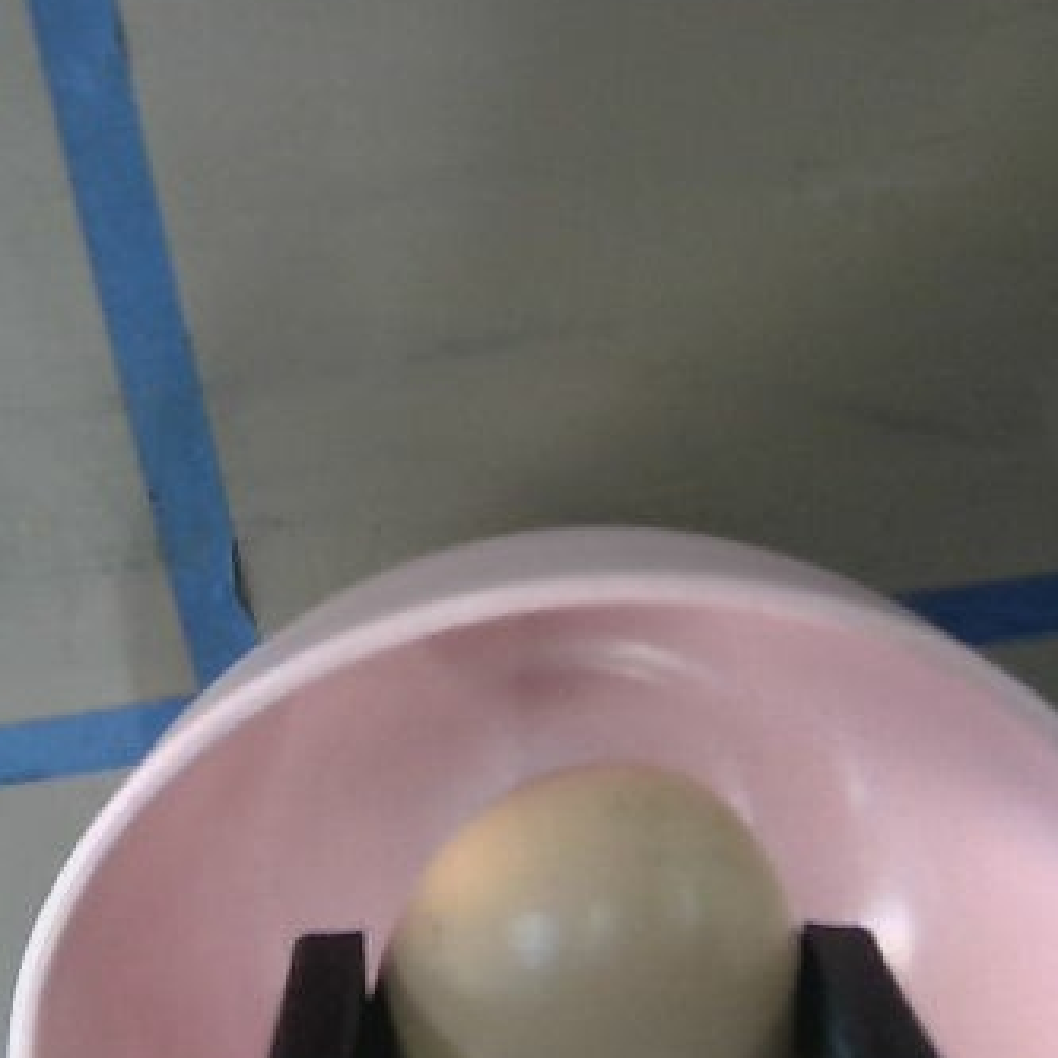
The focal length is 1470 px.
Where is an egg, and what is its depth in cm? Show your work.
Location: (589, 970)
Edges: (389, 1007), (789, 1007)
Span in pixels = 789 - 389 = 400 px
True span ≈ 4.0 cm
Depth = focal length · true span / span in pixels = 1470 · 4.0 / 400 = 14.7 cm
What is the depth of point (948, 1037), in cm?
19.8
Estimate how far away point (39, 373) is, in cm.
18.9
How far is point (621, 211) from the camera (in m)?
0.18
